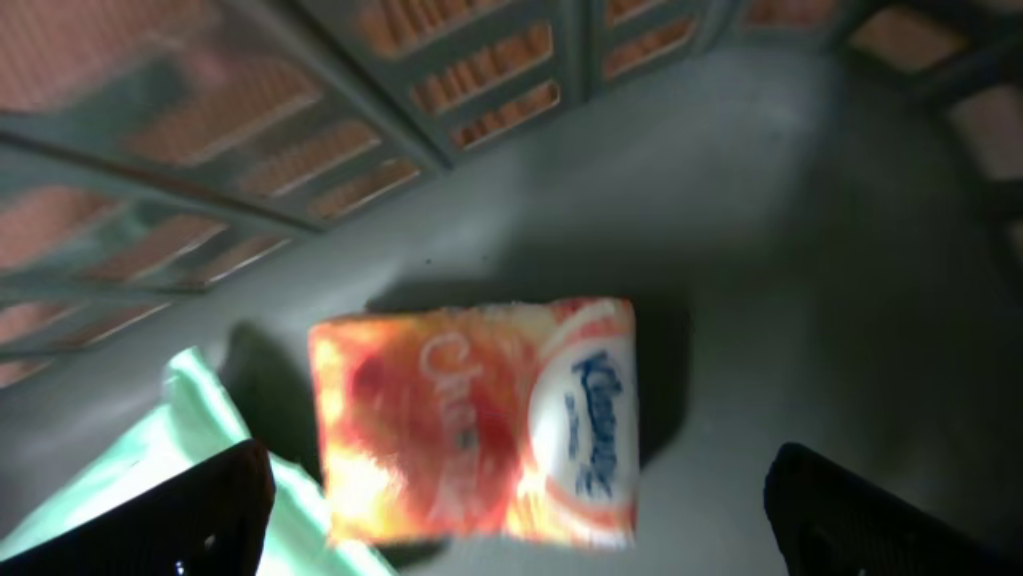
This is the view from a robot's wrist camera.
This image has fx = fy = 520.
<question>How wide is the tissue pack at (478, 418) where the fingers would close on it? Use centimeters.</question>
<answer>About 4.9 cm</answer>
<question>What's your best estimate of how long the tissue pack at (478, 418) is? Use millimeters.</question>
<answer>About 70 mm</answer>
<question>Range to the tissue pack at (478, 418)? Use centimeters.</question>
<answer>About 11.1 cm</answer>
